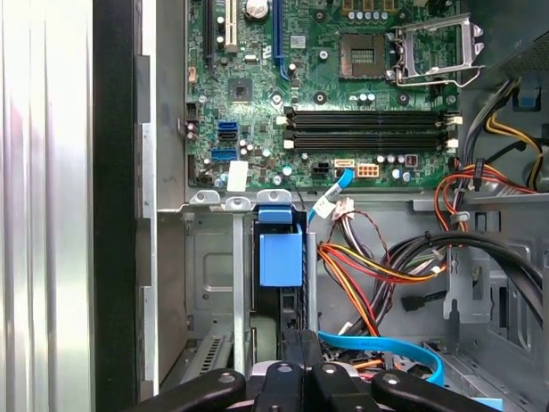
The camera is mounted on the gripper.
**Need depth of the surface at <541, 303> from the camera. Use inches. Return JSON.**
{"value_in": 8.0}

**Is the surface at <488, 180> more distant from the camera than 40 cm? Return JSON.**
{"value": false}

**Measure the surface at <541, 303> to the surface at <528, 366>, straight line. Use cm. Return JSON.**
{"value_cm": 6.0}

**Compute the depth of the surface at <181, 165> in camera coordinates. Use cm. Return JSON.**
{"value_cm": 31.1}

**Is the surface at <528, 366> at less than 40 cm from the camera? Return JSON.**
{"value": true}

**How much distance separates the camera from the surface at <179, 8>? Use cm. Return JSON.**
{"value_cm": 30.7}

